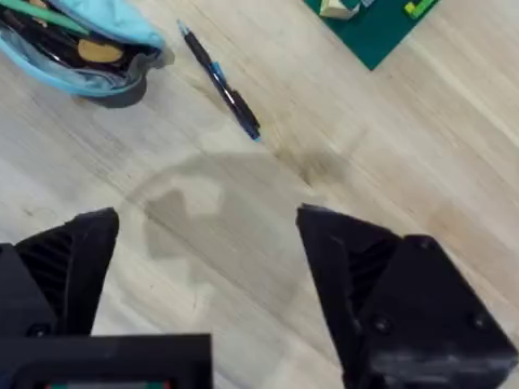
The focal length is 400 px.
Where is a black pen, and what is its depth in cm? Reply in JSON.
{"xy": [244, 115], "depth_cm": 40.9}
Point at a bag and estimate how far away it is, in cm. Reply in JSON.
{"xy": [109, 17], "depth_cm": 32.9}
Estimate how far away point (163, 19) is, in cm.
40.5
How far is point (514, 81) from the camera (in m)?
0.431
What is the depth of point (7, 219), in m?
0.414
